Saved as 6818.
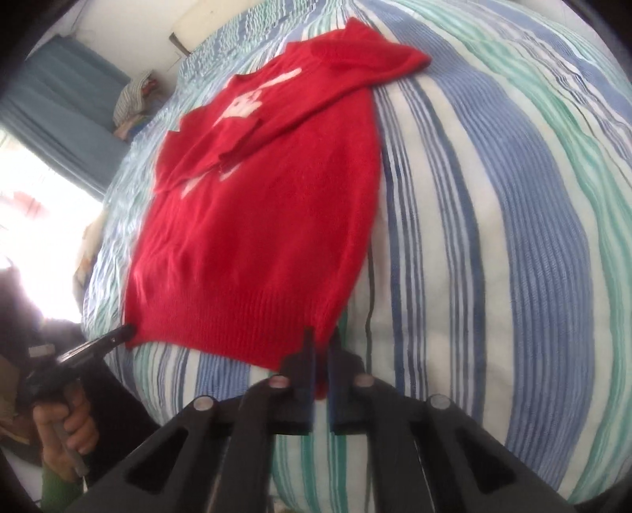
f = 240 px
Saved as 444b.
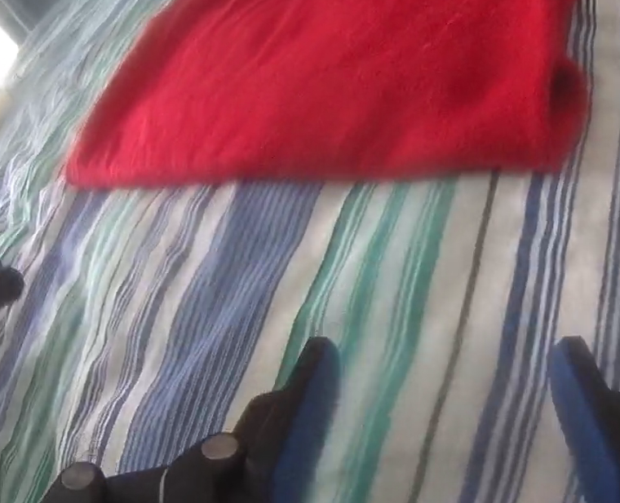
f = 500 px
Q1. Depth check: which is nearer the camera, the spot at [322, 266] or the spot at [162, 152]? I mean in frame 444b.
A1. the spot at [322, 266]

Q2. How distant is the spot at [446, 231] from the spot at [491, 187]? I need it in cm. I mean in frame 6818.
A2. approx. 3.8 centimeters

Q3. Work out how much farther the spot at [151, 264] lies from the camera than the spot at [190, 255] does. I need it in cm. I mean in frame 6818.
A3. approx. 4.5 centimeters

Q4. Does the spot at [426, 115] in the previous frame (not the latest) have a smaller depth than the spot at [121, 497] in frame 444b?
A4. no

